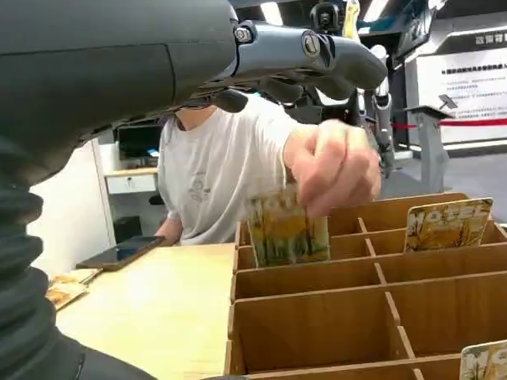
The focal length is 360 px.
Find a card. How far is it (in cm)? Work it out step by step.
Position in the image: (447, 224)
Opposite edges: (406, 229), (487, 221)
Size in pixels = sqrt((487 - 406)^2 + (229 - 221)^2) = 81 px
Actual size ≈ 5.4 cm
Distance = focal length * actual size / size in pixels = 360 * 5.4 / 81 = 24.0 cm
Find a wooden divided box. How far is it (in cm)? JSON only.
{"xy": [371, 314], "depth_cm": 23.1}
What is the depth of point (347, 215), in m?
0.337
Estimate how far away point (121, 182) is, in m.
2.692
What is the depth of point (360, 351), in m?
0.237
